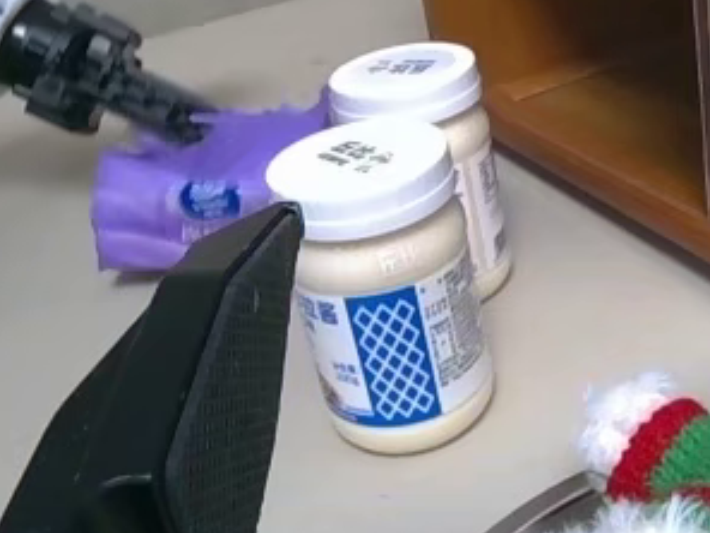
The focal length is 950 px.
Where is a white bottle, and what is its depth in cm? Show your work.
Position in the image: (384, 306)
Opposite edges: (349, 126), (421, 450)
Apparent size = sqrt((421 - 349)^2 + (450 - 126)^2) = 332 px
Physical size: about 10.5 cm
Distance = focal length * physical size / apparent size = 950 * 10.5 / 332 = 30.0 cm
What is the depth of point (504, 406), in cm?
31.9
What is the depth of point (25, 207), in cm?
50.6
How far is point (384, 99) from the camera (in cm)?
33.7
